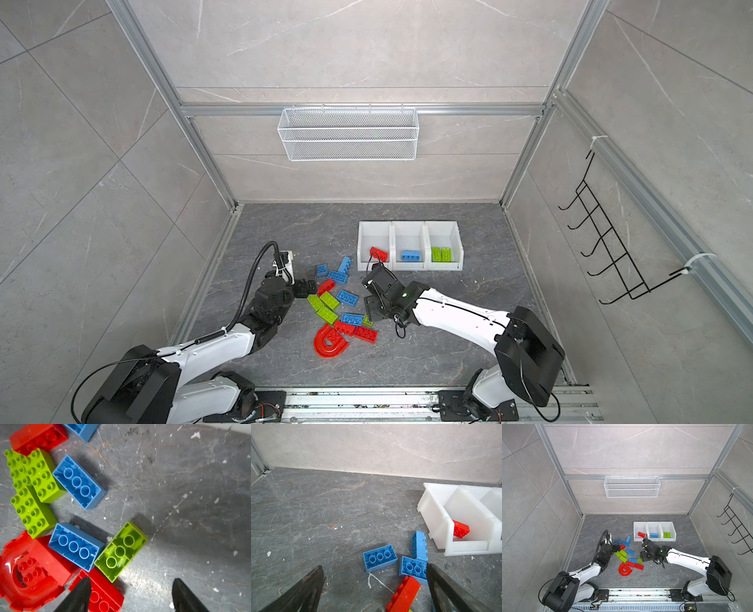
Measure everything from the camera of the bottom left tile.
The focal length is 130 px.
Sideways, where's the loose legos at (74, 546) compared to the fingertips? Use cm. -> I need to move sideways to line up with the loose legos at (74, 546), and the move is 7 cm left.
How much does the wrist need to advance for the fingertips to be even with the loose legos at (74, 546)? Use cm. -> To be level with the loose legos at (74, 546), the gripper must still advance 7 cm.
